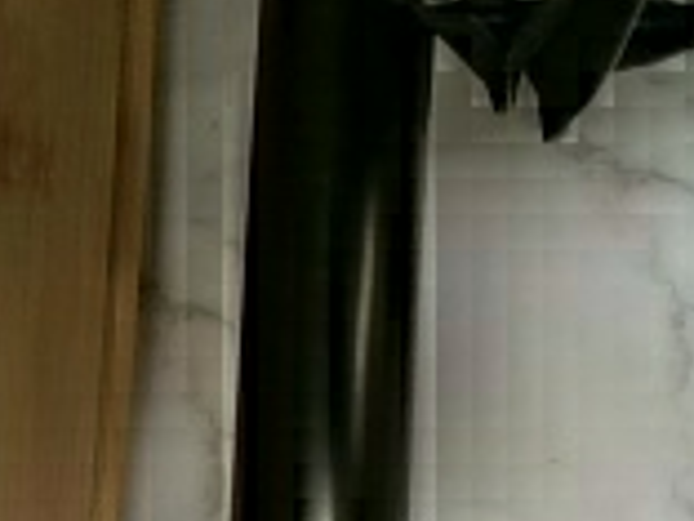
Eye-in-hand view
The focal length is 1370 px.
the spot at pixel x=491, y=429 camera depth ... 256 mm
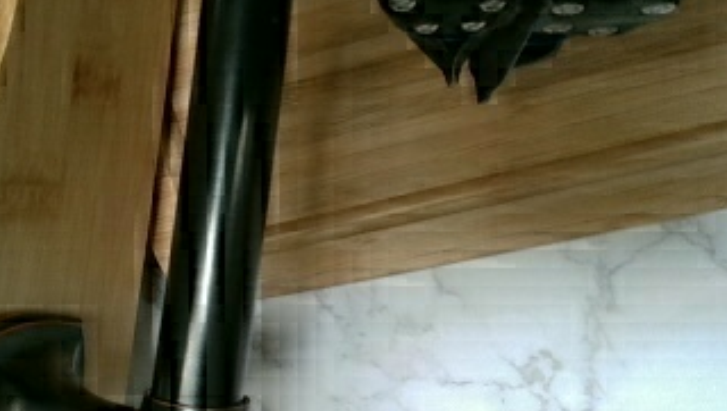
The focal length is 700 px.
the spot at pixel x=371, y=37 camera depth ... 233 mm
